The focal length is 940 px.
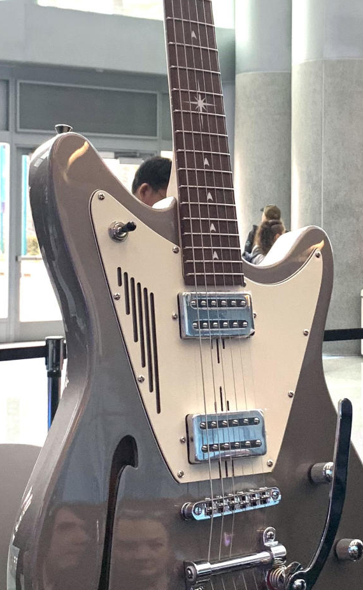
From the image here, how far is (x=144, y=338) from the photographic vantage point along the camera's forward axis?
147 cm

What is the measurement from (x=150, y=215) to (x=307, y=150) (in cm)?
927

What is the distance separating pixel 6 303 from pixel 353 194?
4.19m

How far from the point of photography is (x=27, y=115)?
35.9ft

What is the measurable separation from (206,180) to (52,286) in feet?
1.15

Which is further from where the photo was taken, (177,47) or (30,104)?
(30,104)

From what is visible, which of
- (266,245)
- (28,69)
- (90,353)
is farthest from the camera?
(28,69)

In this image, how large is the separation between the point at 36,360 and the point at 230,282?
815 centimetres

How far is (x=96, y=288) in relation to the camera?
142cm

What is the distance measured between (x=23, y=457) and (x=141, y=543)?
87 centimetres

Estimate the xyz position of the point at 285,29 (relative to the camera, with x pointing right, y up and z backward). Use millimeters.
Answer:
(1280, 3266, -11456)

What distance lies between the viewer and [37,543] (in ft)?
4.33

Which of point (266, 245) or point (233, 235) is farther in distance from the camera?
point (266, 245)

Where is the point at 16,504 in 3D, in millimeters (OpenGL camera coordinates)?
(-371, -471, -2140)

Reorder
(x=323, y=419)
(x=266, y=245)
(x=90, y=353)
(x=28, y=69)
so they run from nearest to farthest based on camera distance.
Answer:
(x=90, y=353)
(x=323, y=419)
(x=266, y=245)
(x=28, y=69)

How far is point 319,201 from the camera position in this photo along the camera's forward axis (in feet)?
34.0

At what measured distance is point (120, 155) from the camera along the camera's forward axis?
38.1ft

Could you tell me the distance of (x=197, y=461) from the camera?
1.49 m

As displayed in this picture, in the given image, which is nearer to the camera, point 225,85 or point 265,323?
point 265,323

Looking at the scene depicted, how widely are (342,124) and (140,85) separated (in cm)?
271

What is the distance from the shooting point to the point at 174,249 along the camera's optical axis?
5.02 ft

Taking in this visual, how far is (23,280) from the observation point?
36.3 ft

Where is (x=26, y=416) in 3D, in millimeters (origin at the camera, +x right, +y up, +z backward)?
(-1124, -876, -6856)
